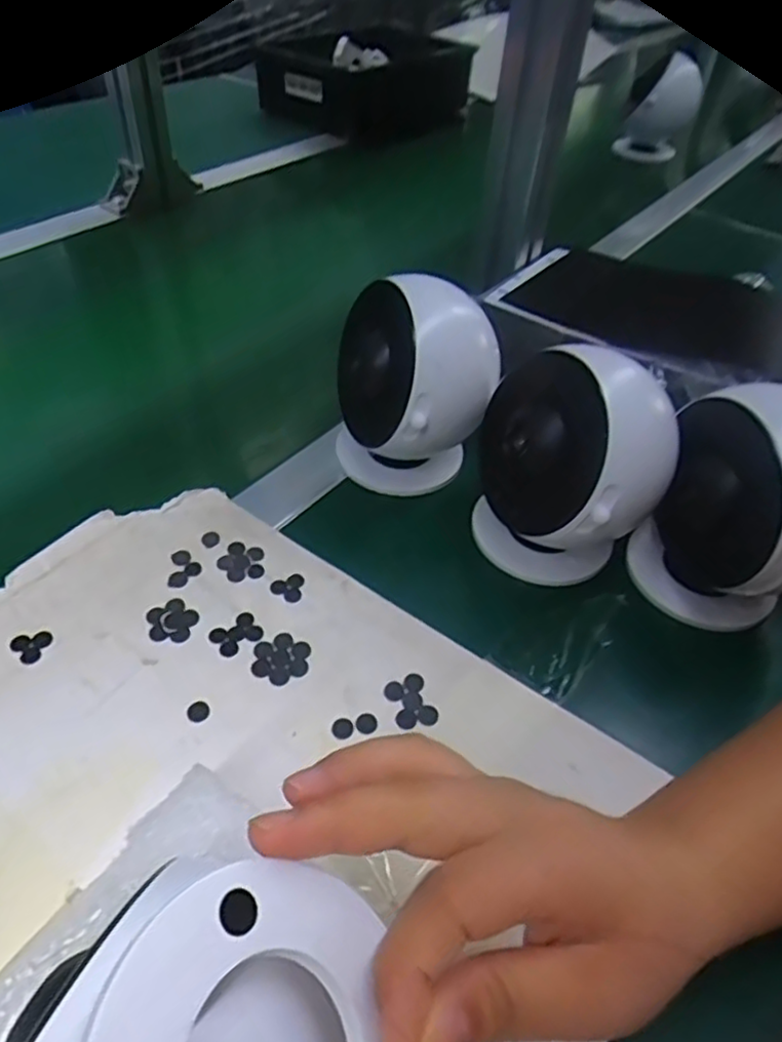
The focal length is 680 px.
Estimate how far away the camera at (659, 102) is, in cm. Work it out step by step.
Edge pixels: (691, 55), (634, 161)
True size ≈ 17.9 cm
Apparent size = √((691 - 634)² + (161 - 55)²) = 120 px
Distance = focal length × true size / apparent size = 680 × 17.9 / 120 = 101.4 cm
